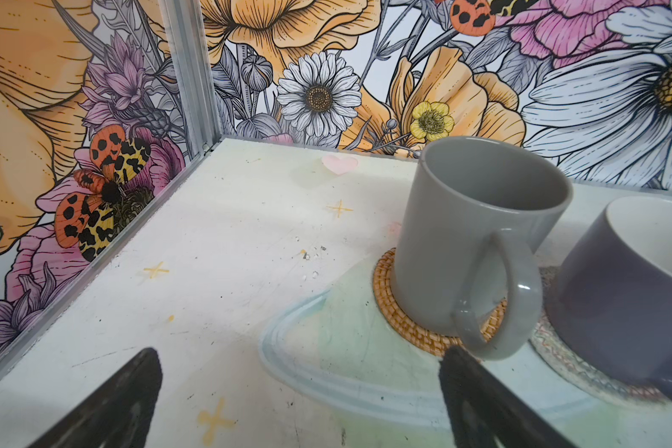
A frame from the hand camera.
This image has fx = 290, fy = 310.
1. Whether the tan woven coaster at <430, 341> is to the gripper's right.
yes
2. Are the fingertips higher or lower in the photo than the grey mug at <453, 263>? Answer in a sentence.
The fingertips are lower in the photo.
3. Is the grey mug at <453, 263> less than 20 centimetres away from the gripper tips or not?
yes
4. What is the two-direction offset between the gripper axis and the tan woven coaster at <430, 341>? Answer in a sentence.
In the gripper's own frame, pointing the fingers straight at the tan woven coaster at <430, 341> calls for a shift of 9.5 centimetres right and 9.2 centimetres down.
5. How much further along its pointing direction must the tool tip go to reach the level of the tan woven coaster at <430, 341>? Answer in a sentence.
Measured along the approach axis, the fingertips are short of the tan woven coaster at <430, 341> by 8.3 centimetres.
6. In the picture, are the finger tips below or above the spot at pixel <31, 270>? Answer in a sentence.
In the picture, the finger tips are below the spot at pixel <31, 270>.
